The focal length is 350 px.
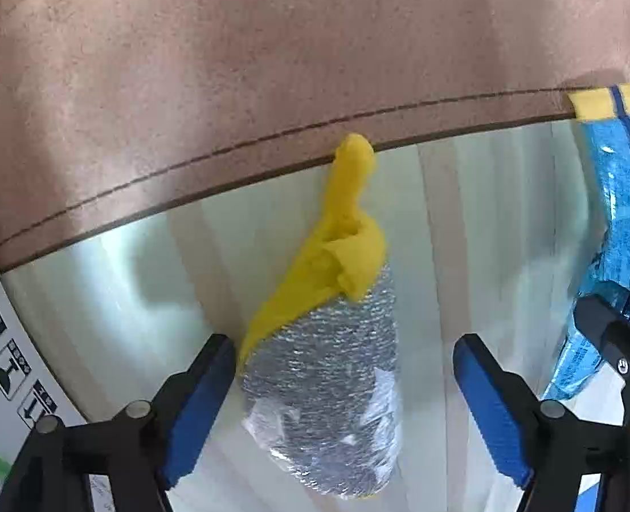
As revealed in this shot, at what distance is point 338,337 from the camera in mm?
105

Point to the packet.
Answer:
(618, 208)

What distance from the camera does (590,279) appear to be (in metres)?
0.128

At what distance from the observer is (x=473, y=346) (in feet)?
0.323

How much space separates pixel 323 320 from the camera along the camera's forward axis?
103mm

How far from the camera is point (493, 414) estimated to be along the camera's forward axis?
7.4 cm

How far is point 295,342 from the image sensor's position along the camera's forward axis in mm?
105

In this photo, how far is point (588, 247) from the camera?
13.9 centimetres

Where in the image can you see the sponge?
(322,367)
